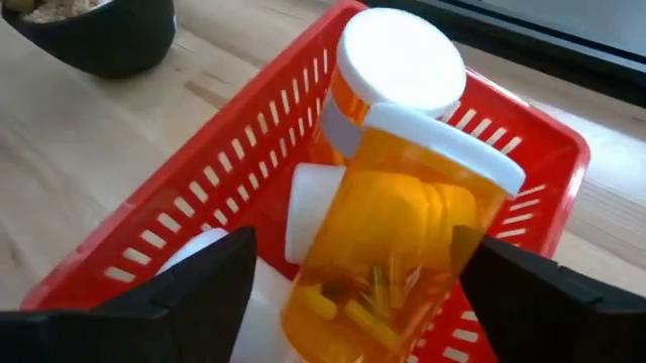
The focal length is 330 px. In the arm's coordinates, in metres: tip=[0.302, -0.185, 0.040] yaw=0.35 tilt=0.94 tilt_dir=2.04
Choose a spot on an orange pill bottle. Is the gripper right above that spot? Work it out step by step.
Orange pill bottle: at (393, 242)
Going straight down, the gripper lands at: (361, 236)
Error right in the image: about 0.009 m
Error up in the image: about -0.013 m
Image right, in the arm's axes = (cos(yaw), sin(yaw)) = (cos(0.35), sin(0.35)) = (0.939, 0.343)
Image up, in the arm's axes = (-sin(yaw), cos(yaw)) = (-0.343, 0.939)
Move = error right * image right + error up * image up = 0.009 * (0.939, 0.343) + (-0.013) * (-0.343, 0.939) = (0.013, -0.009) m
Target = tip + move = (0.302, -0.185) + (0.013, -0.009) = (0.315, -0.194) m
Length of the move = sqrt(0.013^2 + (-0.009)^2) = 0.016 m
Lined up (within 0.02 m)? 0.016 < 0.02, so yes
